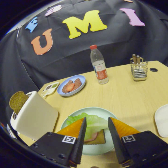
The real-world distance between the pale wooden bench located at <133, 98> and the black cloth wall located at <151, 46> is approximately 0.700 m.
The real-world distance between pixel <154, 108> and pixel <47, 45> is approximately 1.005 m.
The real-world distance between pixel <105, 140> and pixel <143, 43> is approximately 0.854 m.
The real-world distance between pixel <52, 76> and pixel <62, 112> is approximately 0.622 m.
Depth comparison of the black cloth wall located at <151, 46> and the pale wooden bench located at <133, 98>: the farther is the black cloth wall.
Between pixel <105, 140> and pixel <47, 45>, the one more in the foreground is pixel <105, 140>.
